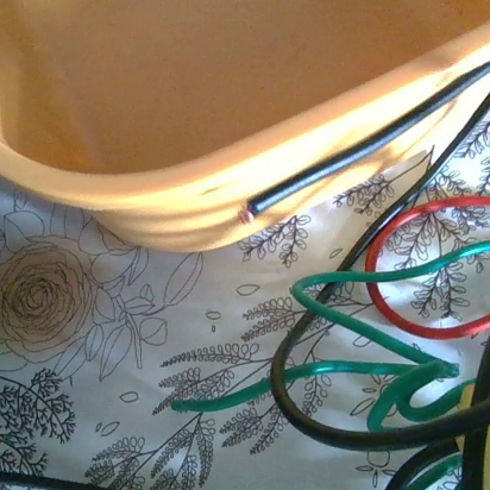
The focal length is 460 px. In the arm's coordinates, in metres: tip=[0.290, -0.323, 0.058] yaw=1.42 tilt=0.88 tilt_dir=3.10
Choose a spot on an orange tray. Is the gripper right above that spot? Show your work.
Orange tray: pixel (188, 77)
Where the gripper would land: (243, 424)
Gap right in the image ≈ -0.015 m
Gap up in the image ≈ 0.120 m
Image right, in the arm's axes = (cos(yaw), sin(yaw)) = (cos(1.42), sin(1.42)) = (0.150, 0.989)
Image up, in the arm's axes = (-sin(yaw), cos(yaw)) = (-0.989, 0.150)
Move = gap right × image right + gap up × image up = -0.015 × (0.150, 0.989) + 0.120 × (-0.989, 0.150) = (-0.121, 0.003) m
New position = tip + move = (0.290, -0.323) + (-0.121, 0.003) = (0.169, -0.320) m
Distance to move = √((-0.121)² + 0.003²) = 0.121 m
Lined up (within 0.02 m)? 0.121 ≥ 0.02, so no
